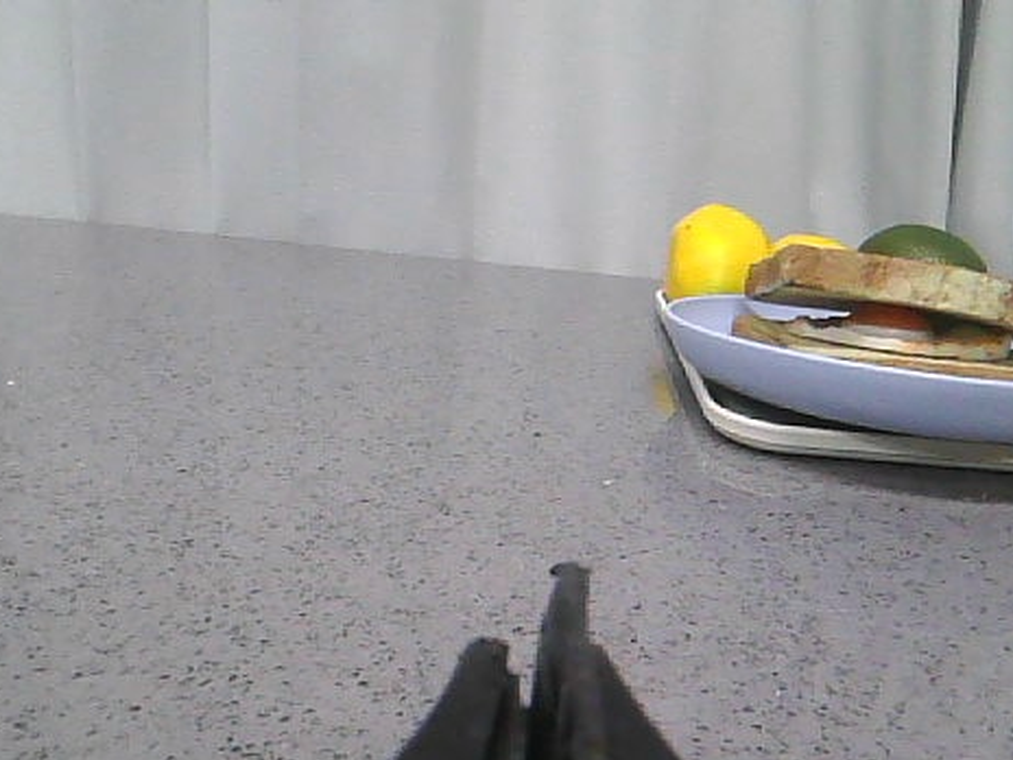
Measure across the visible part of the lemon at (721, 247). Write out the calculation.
Real size: about 6.2 cm
Endpoints: (670, 253), (774, 242)
Size in the image = sqrt((774 - 670)^2 + (253 - 242)^2) = 105 px
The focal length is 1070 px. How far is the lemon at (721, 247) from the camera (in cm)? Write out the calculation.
Distance from the camera = focal length * real size / size in the image = 1070 * 6.2 / 105 = 63.2 cm
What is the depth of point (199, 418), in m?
0.441
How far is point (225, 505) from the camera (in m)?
0.366
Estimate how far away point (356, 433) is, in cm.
43.9
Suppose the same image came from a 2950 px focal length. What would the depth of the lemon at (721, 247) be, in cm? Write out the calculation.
Distance from the camera = focal length * real size / size in the image = 2950 * 6.2 / 105 = 174.2 cm
